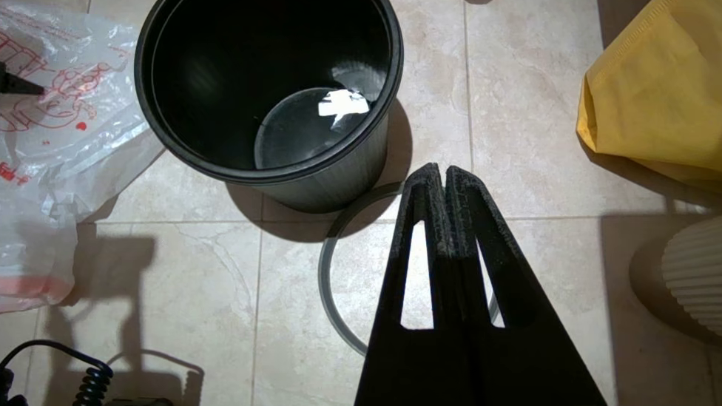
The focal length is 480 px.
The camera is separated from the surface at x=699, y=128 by 0.486 m.
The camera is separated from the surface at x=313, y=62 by 0.668 m.
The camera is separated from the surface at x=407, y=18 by 0.742 m.
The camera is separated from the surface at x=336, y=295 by 0.660 m.
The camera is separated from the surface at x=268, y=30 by 0.590 m.
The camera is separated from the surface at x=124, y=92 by 0.742 m.
